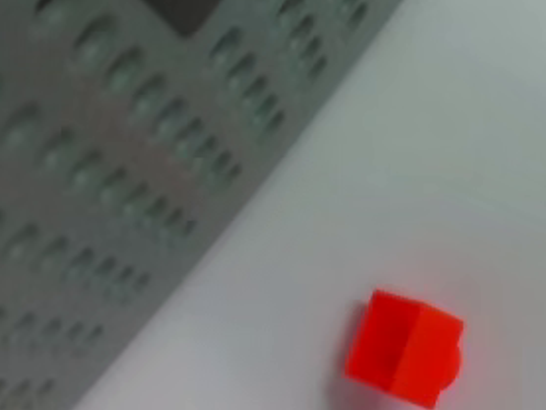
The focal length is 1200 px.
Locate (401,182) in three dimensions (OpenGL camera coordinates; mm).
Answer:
(23, 4, -212)

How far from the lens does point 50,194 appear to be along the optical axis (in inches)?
4.87

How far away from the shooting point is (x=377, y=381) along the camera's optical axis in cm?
19.8

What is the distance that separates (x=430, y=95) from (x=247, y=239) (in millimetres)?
42

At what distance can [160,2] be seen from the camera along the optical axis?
11.4cm

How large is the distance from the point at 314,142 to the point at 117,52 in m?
0.104

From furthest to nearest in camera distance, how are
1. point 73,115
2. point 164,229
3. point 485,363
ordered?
point 485,363, point 164,229, point 73,115

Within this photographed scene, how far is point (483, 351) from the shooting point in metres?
0.206

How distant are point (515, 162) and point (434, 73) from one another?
0.021 meters

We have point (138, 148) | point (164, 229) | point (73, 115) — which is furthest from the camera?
point (164, 229)

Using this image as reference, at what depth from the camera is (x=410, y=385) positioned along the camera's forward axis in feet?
0.641

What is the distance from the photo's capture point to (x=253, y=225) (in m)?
0.214

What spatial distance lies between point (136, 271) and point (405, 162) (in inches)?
2.47

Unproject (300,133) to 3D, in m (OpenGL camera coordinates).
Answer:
(0.005, 0.012, -0.198)

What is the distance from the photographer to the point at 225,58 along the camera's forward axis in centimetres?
14.0

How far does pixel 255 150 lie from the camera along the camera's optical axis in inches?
7.01

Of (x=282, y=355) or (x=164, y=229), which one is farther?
(x=282, y=355)

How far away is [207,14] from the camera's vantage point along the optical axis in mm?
126

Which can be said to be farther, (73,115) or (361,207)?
(361,207)

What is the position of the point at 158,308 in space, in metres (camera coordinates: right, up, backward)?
(-0.019, -0.017, -0.199)

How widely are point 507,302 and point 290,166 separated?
45 mm

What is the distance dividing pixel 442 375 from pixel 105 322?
0.058m
